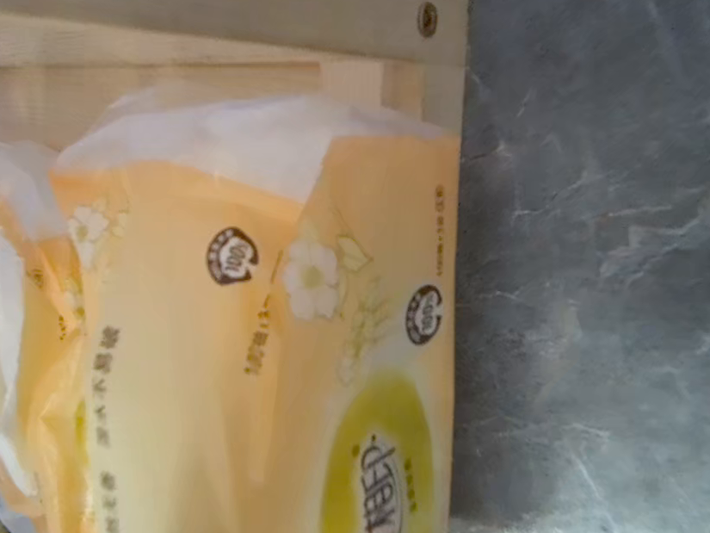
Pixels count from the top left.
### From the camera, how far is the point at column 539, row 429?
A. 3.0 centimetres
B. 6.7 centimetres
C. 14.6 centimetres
C. 14.6 centimetres

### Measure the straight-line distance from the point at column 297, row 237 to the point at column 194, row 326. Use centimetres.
2.4 centimetres

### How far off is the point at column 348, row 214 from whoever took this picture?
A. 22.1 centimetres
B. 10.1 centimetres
B. 10.1 centimetres

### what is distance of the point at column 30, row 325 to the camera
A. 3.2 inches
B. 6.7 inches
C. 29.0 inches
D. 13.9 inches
B. 6.7 inches

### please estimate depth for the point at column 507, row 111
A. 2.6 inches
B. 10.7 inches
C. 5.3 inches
C. 5.3 inches

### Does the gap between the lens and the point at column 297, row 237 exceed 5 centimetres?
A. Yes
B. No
A. Yes

